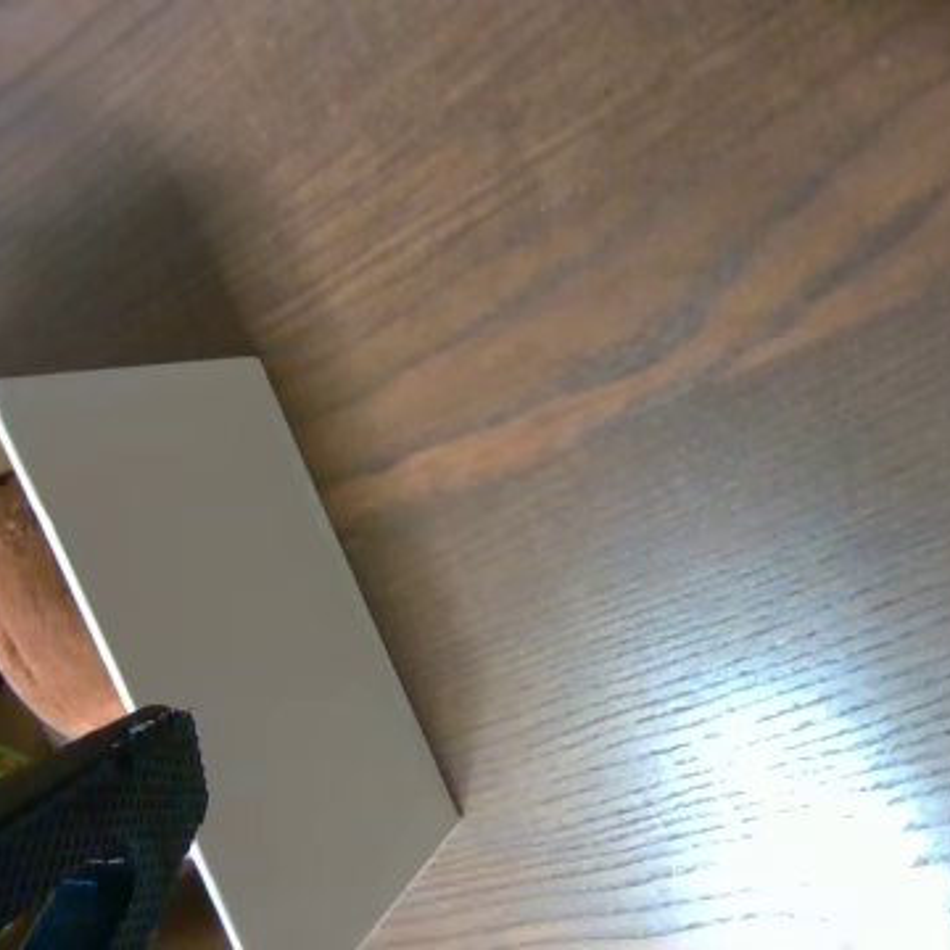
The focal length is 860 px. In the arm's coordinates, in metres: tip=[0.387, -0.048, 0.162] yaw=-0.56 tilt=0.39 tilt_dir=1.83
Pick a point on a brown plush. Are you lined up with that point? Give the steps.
Brown plush: at (27, 618)
Spot straight below the gripper: (768, 495)
Error right in the image ≈ -0.192 m
Error up in the image ≈ -0.029 m
Image right, in the arm's axes = (cos(yaw), sin(yaw)) = (cos(-0.56), sin(-0.56)) = (0.847, -0.531)
Image up, in the arm's axes = (-sin(yaw), cos(yaw)) = (0.531, 0.847)
Move = error right × image right + error up × image up = -0.192 × (0.847, -0.531) + (-0.029) × (0.531, 0.847) = (-0.178, 0.077) m
Goal = tip + move = (0.387, -0.048) + (-0.178, 0.077) = (0.209, 0.029) m
Length of the move = √((-0.178)² + 0.077²) = 0.194 m
Lined up (within 0.02 m)? 0.194 ≥ 0.02, so no
